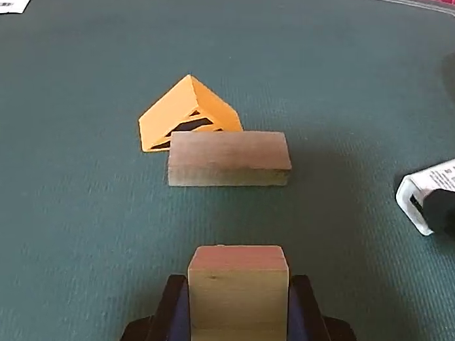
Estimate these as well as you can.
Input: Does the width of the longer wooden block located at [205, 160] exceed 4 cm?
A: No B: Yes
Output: A
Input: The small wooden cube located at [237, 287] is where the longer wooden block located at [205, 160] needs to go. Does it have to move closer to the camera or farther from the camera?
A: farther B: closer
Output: B
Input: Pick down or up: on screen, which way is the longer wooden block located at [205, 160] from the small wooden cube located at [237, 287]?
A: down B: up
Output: B
